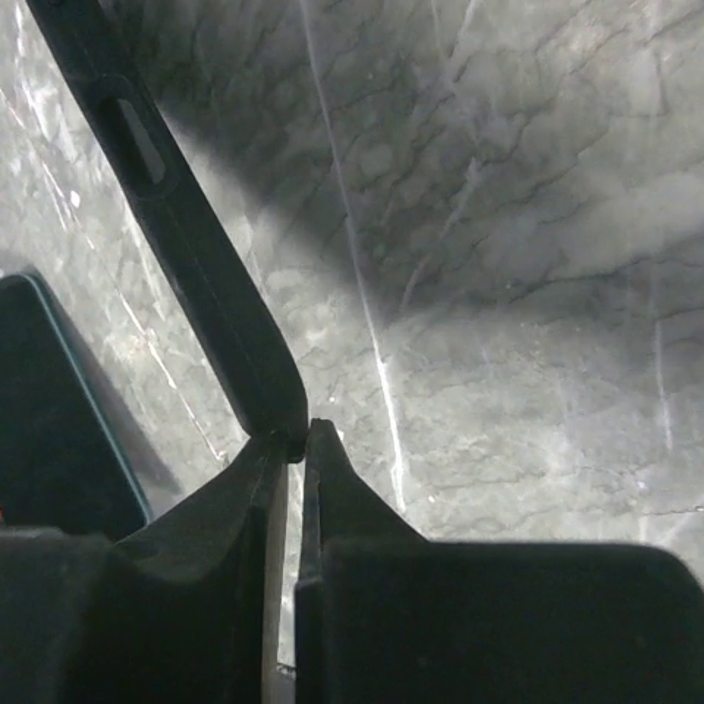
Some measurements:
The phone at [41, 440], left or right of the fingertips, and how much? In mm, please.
left: 135

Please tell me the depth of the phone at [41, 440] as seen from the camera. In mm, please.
317

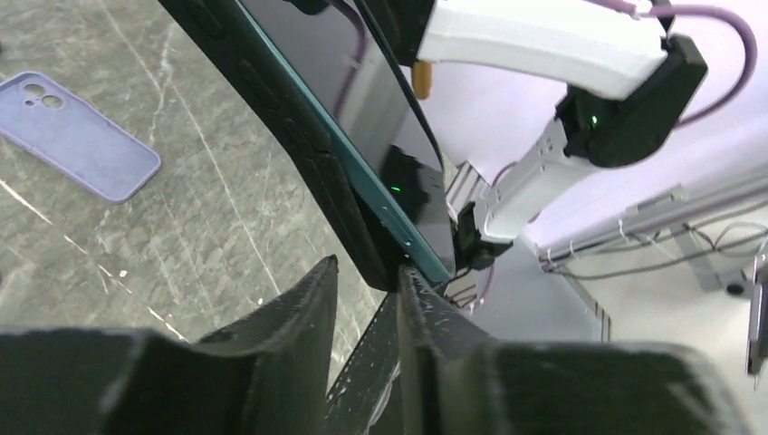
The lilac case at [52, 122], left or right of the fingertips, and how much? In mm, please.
left: 335

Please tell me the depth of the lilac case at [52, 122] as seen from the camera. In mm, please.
395

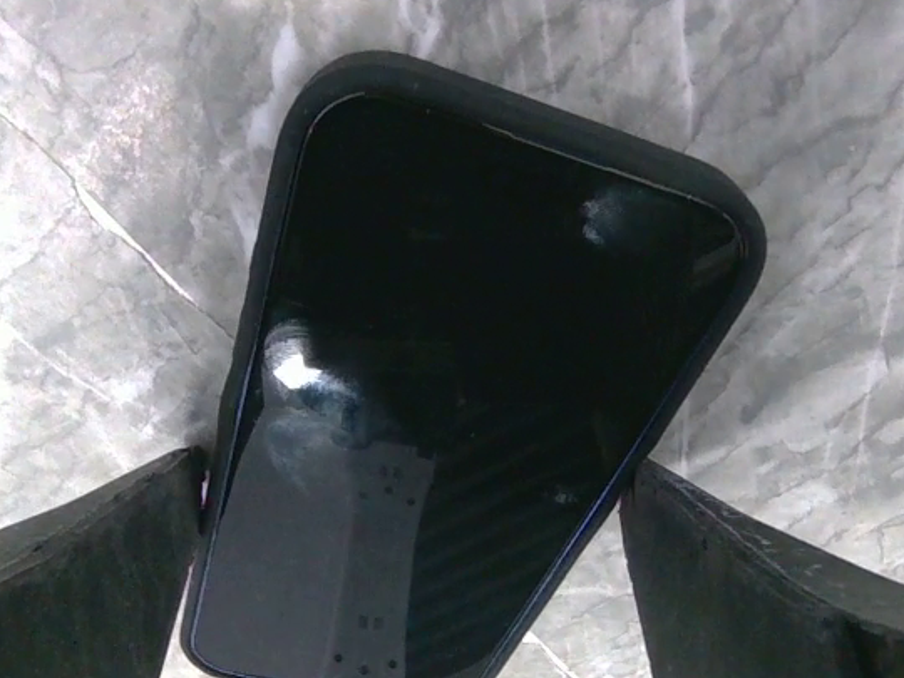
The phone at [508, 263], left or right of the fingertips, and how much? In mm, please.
right: 17

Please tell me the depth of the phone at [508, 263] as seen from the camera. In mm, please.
114

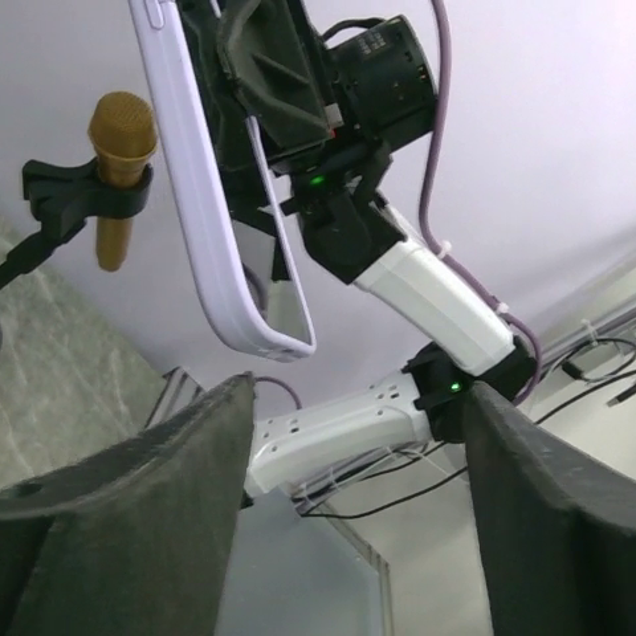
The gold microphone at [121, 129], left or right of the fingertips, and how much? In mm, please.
left: 189

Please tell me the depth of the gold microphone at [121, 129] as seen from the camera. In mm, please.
418

